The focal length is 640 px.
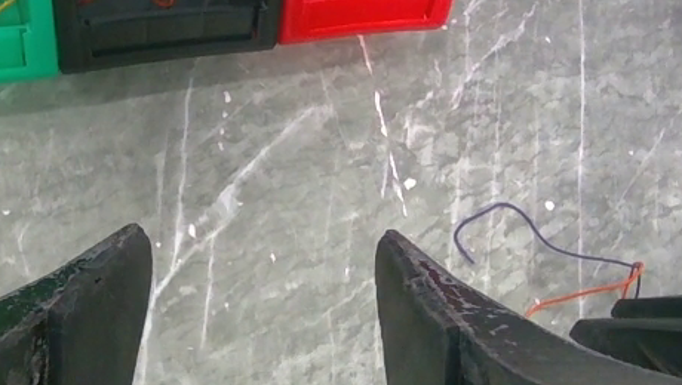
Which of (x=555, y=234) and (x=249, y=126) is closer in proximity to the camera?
(x=249, y=126)

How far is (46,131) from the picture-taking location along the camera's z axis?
0.326 meters

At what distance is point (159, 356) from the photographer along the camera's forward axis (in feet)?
1.082

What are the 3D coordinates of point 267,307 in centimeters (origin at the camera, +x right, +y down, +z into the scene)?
(-4.2, 6.4, 36.0)

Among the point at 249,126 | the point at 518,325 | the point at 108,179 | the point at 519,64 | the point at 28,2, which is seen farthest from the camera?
the point at 519,64

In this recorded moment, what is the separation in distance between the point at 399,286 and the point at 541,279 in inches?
13.98

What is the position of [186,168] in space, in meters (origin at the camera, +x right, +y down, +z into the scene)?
(-0.088, -0.014, 0.355)

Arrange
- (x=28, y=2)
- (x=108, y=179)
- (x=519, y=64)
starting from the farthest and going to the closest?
(x=519, y=64) > (x=108, y=179) > (x=28, y=2)

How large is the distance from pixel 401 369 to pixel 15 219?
26.4cm

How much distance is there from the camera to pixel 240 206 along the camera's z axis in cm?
36.5

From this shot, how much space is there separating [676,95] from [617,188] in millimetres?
117

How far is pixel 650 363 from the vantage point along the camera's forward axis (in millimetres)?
354

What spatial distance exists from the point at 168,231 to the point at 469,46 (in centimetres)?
25.3

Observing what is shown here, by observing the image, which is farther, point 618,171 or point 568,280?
point 618,171

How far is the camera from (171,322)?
1.102 ft

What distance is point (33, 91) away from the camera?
327 millimetres

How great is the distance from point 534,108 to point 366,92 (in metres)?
0.137

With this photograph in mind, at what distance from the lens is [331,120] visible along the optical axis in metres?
0.402

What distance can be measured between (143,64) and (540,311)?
0.300m

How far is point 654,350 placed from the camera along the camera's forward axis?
1.148 feet

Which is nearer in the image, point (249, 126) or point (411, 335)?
point (411, 335)

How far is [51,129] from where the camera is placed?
12.89 inches

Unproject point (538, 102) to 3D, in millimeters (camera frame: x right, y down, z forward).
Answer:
(144, -66, 479)
